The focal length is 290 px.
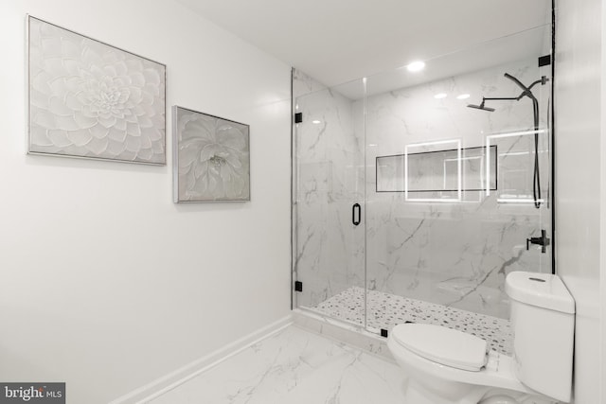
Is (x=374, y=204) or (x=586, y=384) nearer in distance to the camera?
(x=586, y=384)

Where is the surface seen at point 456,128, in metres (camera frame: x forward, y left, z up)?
(2.31, -1.23, 0.59)

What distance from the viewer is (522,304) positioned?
1275mm

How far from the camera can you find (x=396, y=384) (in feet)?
6.06

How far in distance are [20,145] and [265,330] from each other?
6.64 ft

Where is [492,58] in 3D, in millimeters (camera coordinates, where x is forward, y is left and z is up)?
(2168, -1418, 1075)

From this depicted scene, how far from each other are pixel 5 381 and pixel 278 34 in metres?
2.52

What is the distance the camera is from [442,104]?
7.94 feet

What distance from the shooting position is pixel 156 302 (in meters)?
1.77

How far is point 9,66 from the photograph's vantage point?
1.25m

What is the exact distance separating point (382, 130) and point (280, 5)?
1.35 m

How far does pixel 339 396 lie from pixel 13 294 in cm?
172

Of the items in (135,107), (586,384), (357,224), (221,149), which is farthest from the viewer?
(357,224)

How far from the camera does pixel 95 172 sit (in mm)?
1503

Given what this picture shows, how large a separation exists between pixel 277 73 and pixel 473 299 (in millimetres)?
2547

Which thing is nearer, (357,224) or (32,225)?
(32,225)

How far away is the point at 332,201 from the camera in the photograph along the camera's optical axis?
2.82 m

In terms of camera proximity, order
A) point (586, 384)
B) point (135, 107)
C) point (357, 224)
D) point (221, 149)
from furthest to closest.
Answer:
point (357, 224) > point (221, 149) > point (135, 107) > point (586, 384)

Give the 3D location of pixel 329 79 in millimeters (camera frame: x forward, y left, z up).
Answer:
(3055, -274, 1295)

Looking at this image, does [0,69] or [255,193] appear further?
[255,193]

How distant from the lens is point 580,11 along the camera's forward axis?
102 cm

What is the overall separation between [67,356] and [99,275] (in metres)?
0.39

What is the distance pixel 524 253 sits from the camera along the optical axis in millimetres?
2053
